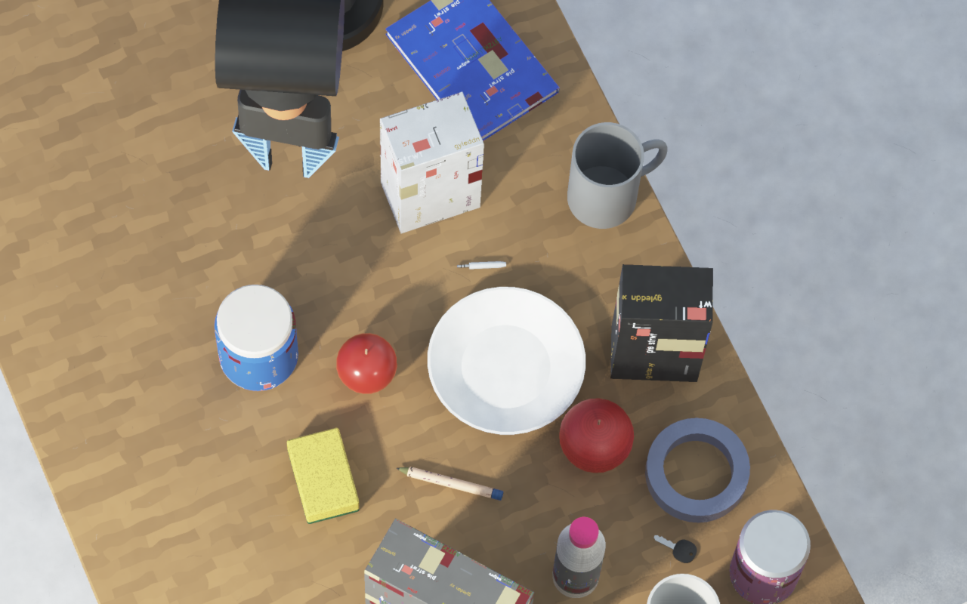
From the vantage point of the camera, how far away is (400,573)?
3.011 meters

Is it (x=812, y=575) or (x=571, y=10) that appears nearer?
(x=812, y=575)

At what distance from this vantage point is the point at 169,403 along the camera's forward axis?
3.284m

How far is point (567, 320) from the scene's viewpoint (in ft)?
10.854

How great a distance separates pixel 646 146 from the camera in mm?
3308

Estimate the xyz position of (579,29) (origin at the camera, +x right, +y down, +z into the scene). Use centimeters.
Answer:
(13.6, -38.4, 423.5)

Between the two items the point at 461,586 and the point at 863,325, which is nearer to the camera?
the point at 461,586

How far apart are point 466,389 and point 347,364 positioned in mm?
138

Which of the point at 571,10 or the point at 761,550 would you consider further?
the point at 571,10

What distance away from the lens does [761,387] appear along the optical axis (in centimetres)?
403.8

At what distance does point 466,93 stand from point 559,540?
57.8cm

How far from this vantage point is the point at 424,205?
3319 mm

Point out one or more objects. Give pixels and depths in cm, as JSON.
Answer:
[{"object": "can", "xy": [769, 557], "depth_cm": 312.0}, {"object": "box", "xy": [431, 161], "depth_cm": 321.8}]

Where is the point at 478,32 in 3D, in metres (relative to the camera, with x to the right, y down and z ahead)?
(-0.006, -0.310, 3.449)

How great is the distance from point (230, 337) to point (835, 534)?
1093 mm

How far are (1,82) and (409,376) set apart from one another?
586mm

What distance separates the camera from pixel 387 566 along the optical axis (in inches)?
118.62

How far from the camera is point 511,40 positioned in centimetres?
344.6
